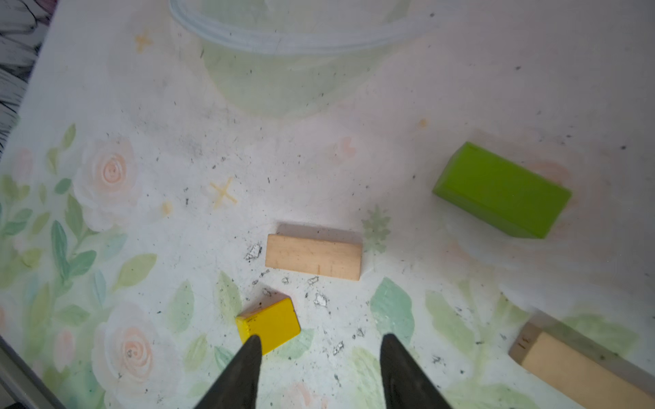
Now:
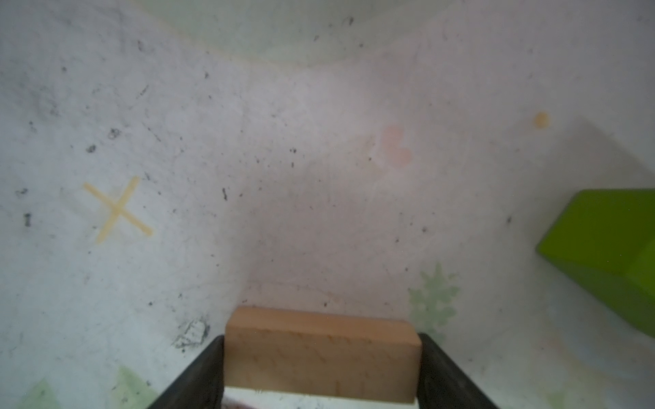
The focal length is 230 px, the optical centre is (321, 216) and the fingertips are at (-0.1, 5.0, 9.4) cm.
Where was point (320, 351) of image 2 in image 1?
[310, 248]
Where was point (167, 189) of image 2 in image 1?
[244, 181]
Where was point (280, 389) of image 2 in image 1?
[291, 269]
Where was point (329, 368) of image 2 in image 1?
[314, 257]
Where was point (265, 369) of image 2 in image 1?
[284, 258]
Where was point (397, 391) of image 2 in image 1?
[349, 271]
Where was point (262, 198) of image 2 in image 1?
[285, 180]
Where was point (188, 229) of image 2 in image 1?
[252, 198]
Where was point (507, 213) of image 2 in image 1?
[412, 173]
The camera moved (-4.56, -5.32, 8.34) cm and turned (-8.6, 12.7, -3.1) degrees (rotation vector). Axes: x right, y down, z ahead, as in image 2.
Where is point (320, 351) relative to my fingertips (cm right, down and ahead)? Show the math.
Same point in image 1: (310, 248)
Lens distortion: small
With the camera's turn undone = (310, 248) rotated by (8.6, -12.7, 3.1) degrees = (257, 212)
Parallax in y = 212 - 351 = -139 px
Pixels from centre = 212 - 216 = -4 px
Depth = (focal length * move down - pixels from centre * move ahead) / parallax = (230 * (-5.32) - (-4) * 8.34) / (-139) = (-1223.6 - (-33.36)) / (-139) = -1190.24 / (-139) = 8.6 cm
Right of the camera: about 0.0 cm
Down from the camera: about 4.7 cm
From the fingertips = (right, down, depth) - fingertips = (0.0, 4.7, 8.6) - (-0.1, 5.0, 9.4) = (0.1, -0.3, -0.8) cm
If I closed now, would that point be between the fingertips? yes
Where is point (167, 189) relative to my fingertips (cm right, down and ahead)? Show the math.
Same point in image 1: (244, 181)
Lens distortion: small
With the camera's turn undone = (244, 181) rotated by (8.6, -12.7, 3.1) degrees = (180, 132)
Parallax in y = 132 - 189 = -57 px
Pixels from centre = 132 - 216 = -84 px
Depth = (focal length * move down - pixels from centre * move ahead) / parallax = (230 * (-5.32) - (-84) * 8.34) / (-57) = (-1223.6 - (-700.56)) / (-57) = -523.04 / (-57) = 9.2 cm
Right of the camera = (x - centre x) * depth / focal length = (167 - 321) * 9.2 / 230 = -6.2 cm
Down from the camera = (y - centre y) * depth / focal length = (189 - 216) * 9.2 / 230 = -1.1 cm
From the fingertips = (right, down, depth) - fingertips = (-6.2, -1.1, 9.2) - (-0.1, 5.0, 9.4) = (-6.1, -6.1, -0.2) cm
If I closed now, would that point be between the fingertips? no
